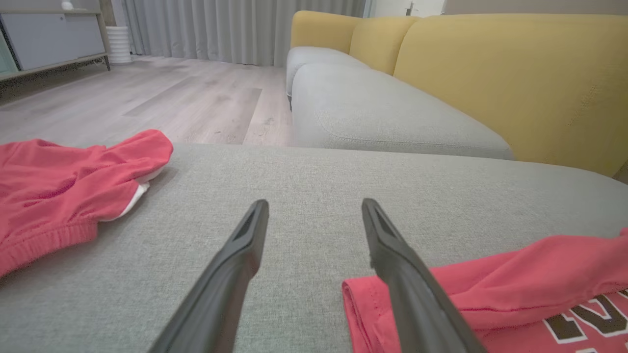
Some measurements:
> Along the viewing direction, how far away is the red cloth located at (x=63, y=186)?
~0.202 meters
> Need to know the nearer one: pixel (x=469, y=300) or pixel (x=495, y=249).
pixel (x=469, y=300)
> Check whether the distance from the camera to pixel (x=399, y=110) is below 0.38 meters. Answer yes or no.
no
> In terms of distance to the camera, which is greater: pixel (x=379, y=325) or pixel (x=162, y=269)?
pixel (x=162, y=269)
